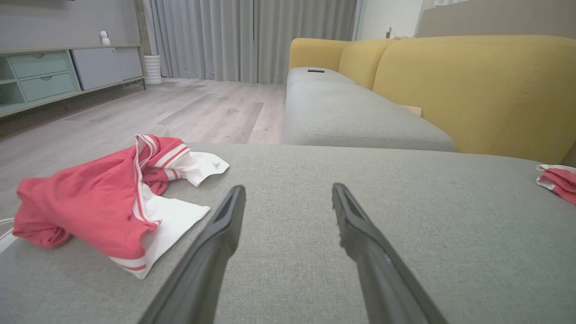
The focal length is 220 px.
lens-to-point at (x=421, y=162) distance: 446 mm
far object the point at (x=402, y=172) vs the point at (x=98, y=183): The point at (x=402, y=172)
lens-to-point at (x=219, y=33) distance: 3370 mm
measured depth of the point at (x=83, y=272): 208 mm
